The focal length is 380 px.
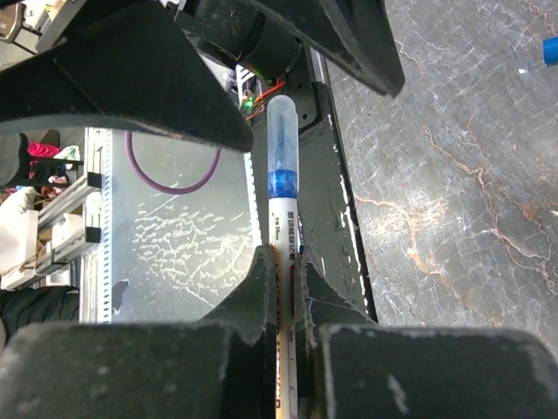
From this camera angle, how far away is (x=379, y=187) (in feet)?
1.117

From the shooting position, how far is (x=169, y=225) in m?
0.550

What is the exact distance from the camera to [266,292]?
3.75 inches

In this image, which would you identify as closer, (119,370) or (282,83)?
(119,370)

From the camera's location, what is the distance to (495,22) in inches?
11.59

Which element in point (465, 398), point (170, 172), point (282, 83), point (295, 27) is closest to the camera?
point (465, 398)

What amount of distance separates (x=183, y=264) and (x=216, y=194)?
0.107 metres

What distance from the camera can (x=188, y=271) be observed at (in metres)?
0.502

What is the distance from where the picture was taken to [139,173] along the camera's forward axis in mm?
571

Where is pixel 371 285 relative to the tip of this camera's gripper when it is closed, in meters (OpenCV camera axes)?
(0.079, 0.050, 0.181)

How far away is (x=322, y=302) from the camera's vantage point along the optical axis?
0.088m

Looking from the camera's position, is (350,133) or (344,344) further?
(350,133)

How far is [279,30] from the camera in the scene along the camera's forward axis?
15.40 inches

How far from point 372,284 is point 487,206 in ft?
0.375

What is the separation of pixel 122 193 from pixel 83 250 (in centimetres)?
14.6

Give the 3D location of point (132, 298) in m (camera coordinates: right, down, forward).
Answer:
(-0.224, 0.136, 0.586)

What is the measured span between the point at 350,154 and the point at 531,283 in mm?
187

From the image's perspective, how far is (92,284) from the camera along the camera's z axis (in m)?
0.682

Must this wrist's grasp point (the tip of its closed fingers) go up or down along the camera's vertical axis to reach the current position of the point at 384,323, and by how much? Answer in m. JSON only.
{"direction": "down", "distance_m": 0.080}

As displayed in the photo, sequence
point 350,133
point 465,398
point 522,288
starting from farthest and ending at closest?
1. point 350,133
2. point 522,288
3. point 465,398

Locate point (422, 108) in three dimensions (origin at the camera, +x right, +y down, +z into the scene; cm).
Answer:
(12.6, -8.8, 32.5)

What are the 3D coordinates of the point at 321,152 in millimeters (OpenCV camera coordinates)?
(44, -59, 390)

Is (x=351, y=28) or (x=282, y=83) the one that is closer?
(x=351, y=28)

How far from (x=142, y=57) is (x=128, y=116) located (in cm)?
2.7

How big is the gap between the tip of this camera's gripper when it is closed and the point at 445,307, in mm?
195

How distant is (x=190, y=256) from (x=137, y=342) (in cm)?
48.6

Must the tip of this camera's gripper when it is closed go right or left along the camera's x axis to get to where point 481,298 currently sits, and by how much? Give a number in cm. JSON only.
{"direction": "right", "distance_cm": 14.6}
